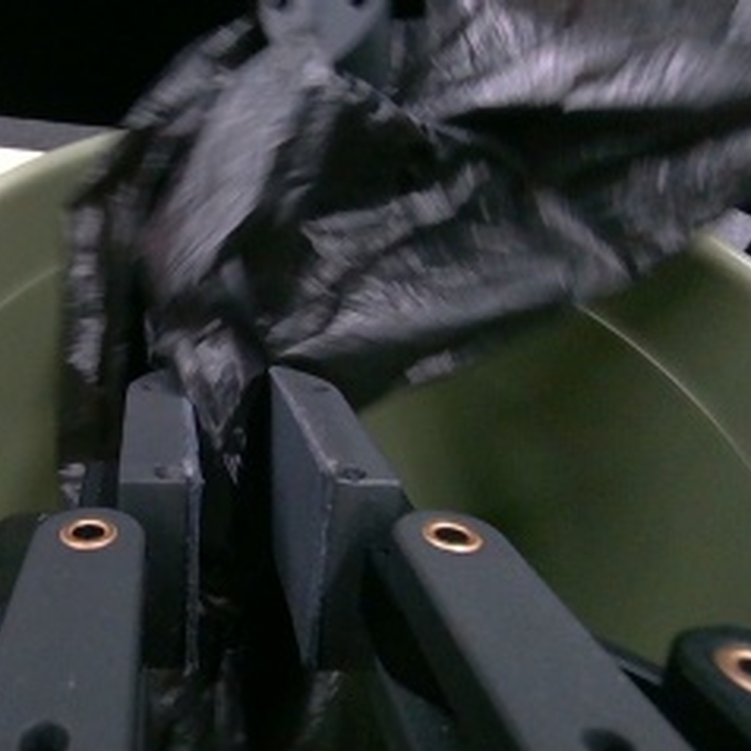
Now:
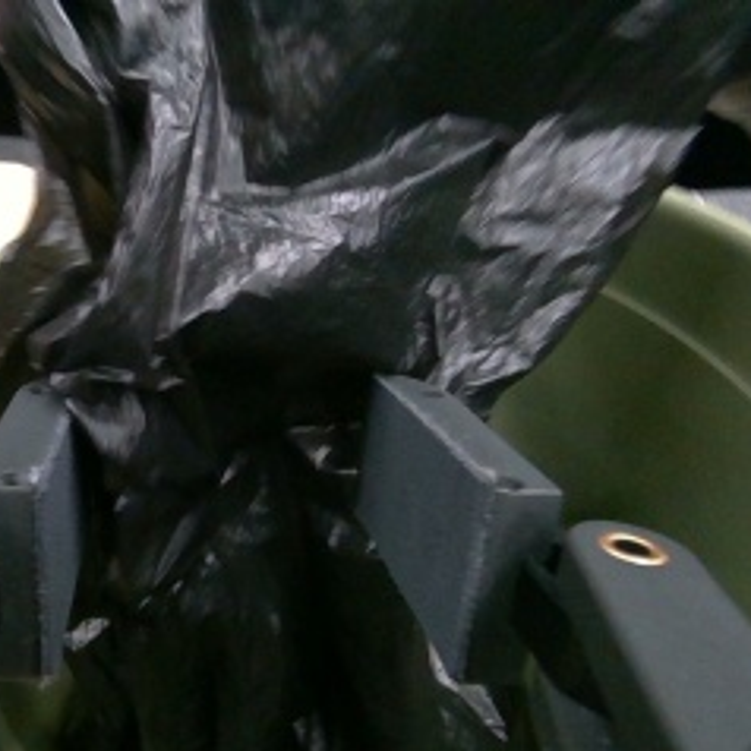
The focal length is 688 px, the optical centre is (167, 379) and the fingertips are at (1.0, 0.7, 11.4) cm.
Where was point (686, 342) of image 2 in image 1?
[636, 348]
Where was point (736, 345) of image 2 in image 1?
[682, 351]
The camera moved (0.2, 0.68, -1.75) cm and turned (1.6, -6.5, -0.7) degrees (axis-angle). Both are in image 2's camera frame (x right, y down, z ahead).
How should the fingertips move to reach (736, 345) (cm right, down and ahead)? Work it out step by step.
Same point in image 1: (682, 351)
Lens distortion: small
Without the rotation = (682, 351) rotated by (-1.6, 6.5, 0.7) degrees = (816, 376)
Shift in x = 816 − 736 = 80 px
Pixels from centre = 816 − 167 = 649 px
Depth = (focal length × move right − pixels from centre × move ahead) / shift = (688 × 0.2 − 649 × (-1.75)) / 80 = (137.6 − (-1135.75)) / 80 = 1273.35 / 80 = 15.9 cm
Right of the camera ≈ 13.3 cm
Down from the camera ≈ -0.8 cm
From the fingertips = (right, down, depth) − fingertips = (13.3, -0.8, 15.9) − (1.0, 0.7, 11.4) = (12.3, -1.5, 4.5) cm
If I closed now, would that point be between the fingertips? no
